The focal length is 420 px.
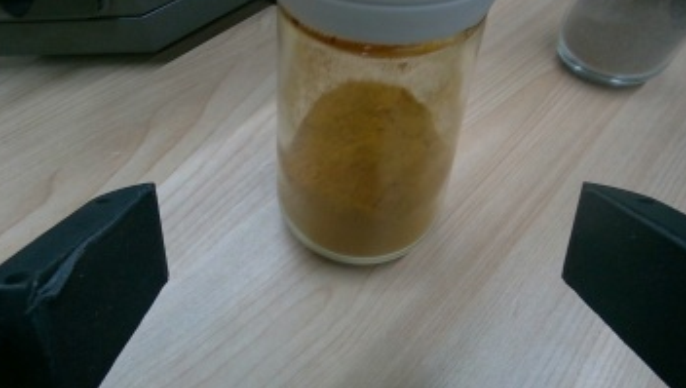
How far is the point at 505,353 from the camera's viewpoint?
14.3 cm

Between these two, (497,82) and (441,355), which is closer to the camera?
(441,355)

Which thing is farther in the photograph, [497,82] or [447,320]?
[497,82]

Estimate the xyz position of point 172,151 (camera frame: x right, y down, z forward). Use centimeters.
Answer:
(-7.8, -2.0, 19.1)

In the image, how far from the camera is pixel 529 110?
0.213 m

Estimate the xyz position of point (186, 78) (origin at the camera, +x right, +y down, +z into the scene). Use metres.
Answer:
(-0.081, -0.060, 0.217)

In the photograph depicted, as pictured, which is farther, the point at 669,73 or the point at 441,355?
the point at 669,73

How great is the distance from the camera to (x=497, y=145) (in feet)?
0.651

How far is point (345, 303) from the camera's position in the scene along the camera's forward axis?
15.5cm

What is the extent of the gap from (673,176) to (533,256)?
8.2 cm

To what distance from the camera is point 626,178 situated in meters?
0.187

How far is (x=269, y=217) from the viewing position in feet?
0.573

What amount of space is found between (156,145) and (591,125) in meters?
0.206

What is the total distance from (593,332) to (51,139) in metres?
0.240

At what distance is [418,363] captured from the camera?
0.467 ft

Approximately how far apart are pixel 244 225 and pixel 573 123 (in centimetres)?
16.3

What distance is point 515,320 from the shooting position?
0.150 metres
